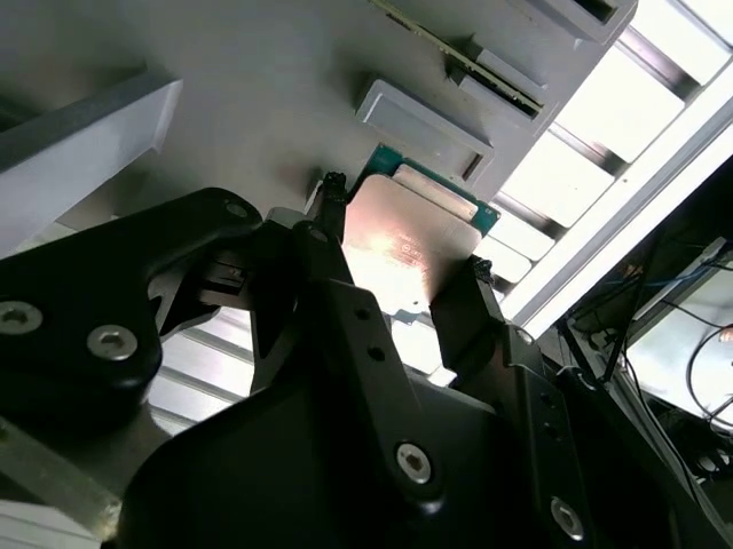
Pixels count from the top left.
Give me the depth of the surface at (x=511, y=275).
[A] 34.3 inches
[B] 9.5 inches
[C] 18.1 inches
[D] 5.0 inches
B
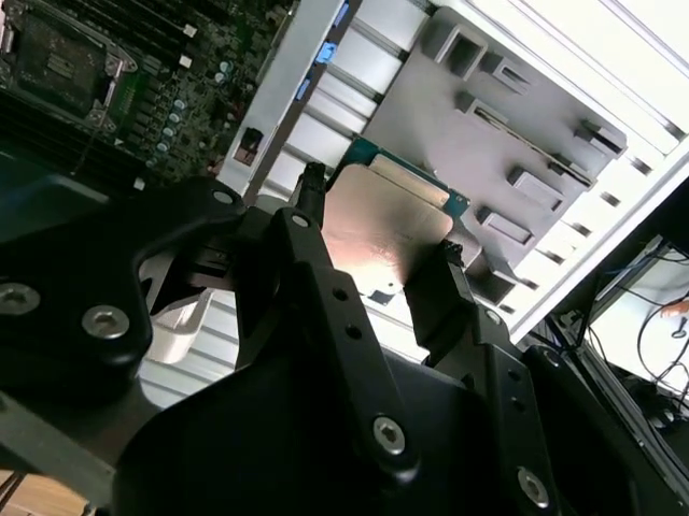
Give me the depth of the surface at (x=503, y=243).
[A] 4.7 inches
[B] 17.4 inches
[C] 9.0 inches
B
